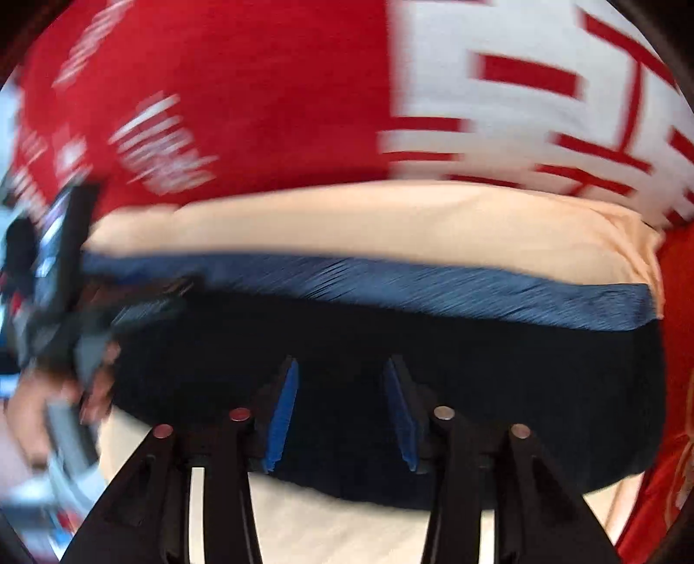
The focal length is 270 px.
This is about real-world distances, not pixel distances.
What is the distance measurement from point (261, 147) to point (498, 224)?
22.2 centimetres

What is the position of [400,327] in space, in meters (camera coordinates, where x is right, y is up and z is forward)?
(0.037, -0.019, 0.161)

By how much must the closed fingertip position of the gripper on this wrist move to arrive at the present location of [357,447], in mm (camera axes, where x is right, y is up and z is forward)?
(9, -53, 12)

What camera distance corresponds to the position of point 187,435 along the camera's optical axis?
69 mm

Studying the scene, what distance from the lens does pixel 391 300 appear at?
16.8cm

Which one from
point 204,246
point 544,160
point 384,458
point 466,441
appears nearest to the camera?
point 466,441

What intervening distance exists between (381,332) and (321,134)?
0.171 meters

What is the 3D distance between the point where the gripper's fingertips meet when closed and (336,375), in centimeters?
3.4

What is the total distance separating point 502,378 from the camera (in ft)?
0.432

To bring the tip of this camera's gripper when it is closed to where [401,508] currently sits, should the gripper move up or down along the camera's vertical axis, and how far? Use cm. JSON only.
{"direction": "down", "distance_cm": 9.4}

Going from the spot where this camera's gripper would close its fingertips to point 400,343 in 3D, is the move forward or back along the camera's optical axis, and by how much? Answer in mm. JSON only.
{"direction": "forward", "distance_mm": 28}

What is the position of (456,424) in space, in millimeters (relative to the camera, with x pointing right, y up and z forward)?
(35, -39, 70)

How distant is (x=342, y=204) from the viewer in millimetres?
227

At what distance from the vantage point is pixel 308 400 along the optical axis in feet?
0.521

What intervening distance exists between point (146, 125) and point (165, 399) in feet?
0.993

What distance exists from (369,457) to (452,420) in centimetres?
8.8

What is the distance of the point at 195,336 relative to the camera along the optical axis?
0.655 ft

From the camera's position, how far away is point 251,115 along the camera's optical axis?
0.186 m

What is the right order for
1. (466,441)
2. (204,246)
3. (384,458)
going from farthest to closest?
(204,246)
(384,458)
(466,441)

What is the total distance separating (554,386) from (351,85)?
24.7cm

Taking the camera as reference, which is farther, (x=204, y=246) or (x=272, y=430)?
(x=204, y=246)

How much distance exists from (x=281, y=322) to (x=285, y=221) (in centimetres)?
10.6

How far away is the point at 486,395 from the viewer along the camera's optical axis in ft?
0.431

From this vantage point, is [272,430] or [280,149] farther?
[280,149]

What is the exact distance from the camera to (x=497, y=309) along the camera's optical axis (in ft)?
0.480

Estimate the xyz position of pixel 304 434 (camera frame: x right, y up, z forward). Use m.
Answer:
(-0.023, -0.087, 0.151)

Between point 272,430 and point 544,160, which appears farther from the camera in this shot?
point 544,160
